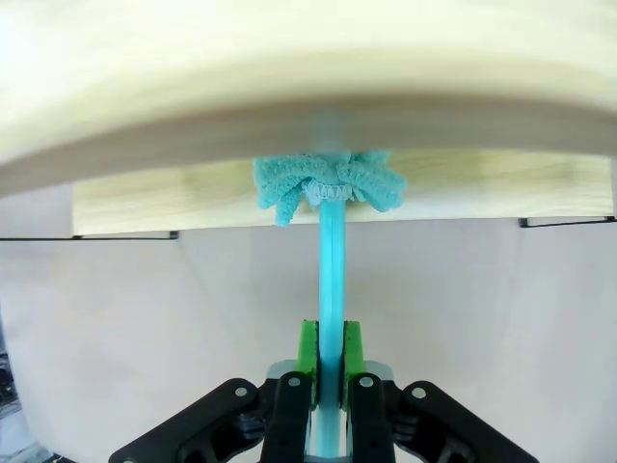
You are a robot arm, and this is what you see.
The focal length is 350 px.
Give me the depth of the teal handle at pixel 331,260.
=> The depth of the teal handle at pixel 331,260 is 126 mm.
Can you tell me which is farther away, the point at 365,190 or the point at 174,268?
=> Of the point at 365,190 and the point at 174,268, the more distant from the viewpoint is the point at 174,268.
The point at 438,156 and the point at 335,275: which one is nearer to the camera?
=> In the depth comparison of the point at 438,156 and the point at 335,275, the closer one is the point at 335,275.
Estimate the camera's range to the point at 522,194.
=> The estimated depth of the point at 522,194 from the camera is 185 mm.
Checking: how far is the point at 118,346 from my camera right now?
=> The distance between the camera and the point at 118,346 comes out to 406 mm.
